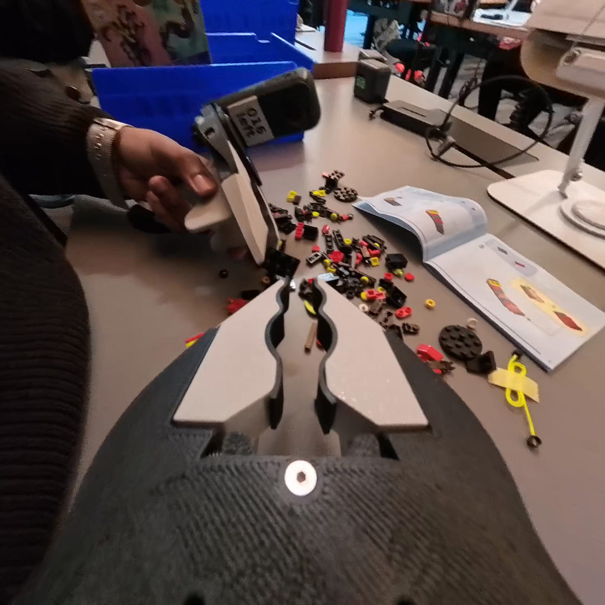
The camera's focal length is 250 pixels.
Input: Which one's further back, the table at (x=147, y=311) or the open instruction booklet at (x=464, y=262)?
Output: The open instruction booklet.
Input: Checking: how far is the white lamp stand at (x=556, y=196) from my camera right now?
Output: 0.355 m.
Input: What margin of depth does the surface at (x=25, y=425) have over the surface at (x=261, y=324)?
Output: 0.038 m.
Input: Need depth of the surface at (x=272, y=104) from the camera.
Output: 0.228 m.
Input: closer to camera: the surface at (x=550, y=397) or the surface at (x=112, y=178)?
Output: The surface at (x=550, y=397).
Input: Depth to the surface at (x=178, y=527), please.
Output: 0.043 m.
